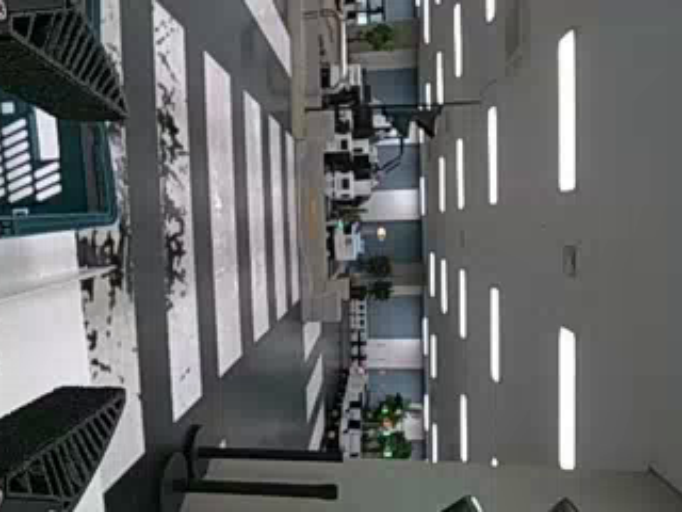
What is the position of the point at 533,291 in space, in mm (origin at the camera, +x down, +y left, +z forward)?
(357, -1942, 4864)

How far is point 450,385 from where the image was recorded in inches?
391.56

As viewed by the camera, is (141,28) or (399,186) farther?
(399,186)

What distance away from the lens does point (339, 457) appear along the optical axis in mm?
2691

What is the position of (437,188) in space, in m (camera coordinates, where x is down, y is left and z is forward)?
(-1.608, -2.287, 11.280)

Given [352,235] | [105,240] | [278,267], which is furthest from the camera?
[352,235]

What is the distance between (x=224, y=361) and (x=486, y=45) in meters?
5.563

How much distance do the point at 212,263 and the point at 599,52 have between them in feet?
10.102

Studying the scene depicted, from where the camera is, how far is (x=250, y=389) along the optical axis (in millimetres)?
3904

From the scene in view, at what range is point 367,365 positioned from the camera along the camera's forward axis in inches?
559.24

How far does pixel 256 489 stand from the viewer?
227.7 cm

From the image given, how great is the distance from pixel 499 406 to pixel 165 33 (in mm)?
5826

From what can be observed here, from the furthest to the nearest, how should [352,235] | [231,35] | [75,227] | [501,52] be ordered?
1. [352,235]
2. [501,52]
3. [231,35]
4. [75,227]

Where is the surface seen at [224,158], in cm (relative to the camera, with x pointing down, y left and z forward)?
(-73.0, 87.6, 340.8)

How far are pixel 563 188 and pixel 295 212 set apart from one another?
3.398 meters

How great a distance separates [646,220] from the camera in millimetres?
2867

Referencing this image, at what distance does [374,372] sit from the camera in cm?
1418.5

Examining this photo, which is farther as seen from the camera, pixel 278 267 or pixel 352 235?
pixel 352 235

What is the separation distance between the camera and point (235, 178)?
11.933ft

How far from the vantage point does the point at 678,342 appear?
260.7 cm

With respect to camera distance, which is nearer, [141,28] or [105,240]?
[105,240]

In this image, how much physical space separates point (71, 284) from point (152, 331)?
182.5 cm

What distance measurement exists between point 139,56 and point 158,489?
2.149 m
